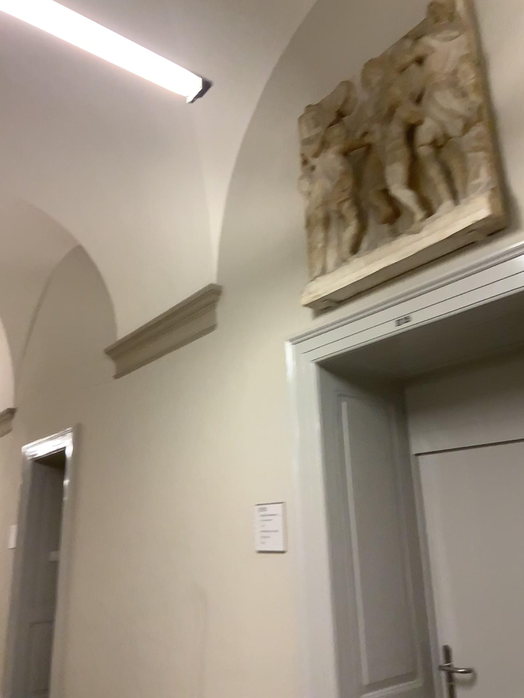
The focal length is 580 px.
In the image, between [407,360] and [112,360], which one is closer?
[407,360]

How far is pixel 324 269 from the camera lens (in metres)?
2.62

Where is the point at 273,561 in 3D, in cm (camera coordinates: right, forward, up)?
(6, 266, -101)

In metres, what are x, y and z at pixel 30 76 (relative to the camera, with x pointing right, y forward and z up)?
(-1.57, 3.95, 1.80)

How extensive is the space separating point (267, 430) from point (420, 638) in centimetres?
115

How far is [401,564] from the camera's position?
2.69 m

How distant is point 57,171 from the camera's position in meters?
4.47

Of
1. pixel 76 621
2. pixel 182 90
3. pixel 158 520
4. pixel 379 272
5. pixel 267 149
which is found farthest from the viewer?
pixel 76 621

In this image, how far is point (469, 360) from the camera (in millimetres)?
2680

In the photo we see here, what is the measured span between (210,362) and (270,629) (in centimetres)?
146

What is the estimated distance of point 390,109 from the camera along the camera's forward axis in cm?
245

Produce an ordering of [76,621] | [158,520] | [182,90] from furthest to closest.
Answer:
[76,621], [158,520], [182,90]

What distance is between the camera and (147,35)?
305 cm

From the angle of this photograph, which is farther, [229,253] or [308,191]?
[229,253]

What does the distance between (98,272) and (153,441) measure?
1642mm

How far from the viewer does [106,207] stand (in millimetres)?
4375

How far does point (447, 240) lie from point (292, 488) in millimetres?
1276

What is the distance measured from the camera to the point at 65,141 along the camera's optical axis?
4230 millimetres

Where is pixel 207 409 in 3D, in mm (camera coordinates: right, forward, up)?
(-307, 3350, -388)

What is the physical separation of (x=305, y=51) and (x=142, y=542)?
3.09 m

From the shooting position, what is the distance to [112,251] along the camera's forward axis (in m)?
4.53

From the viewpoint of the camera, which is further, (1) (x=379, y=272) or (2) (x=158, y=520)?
(2) (x=158, y=520)

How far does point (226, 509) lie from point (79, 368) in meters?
2.25
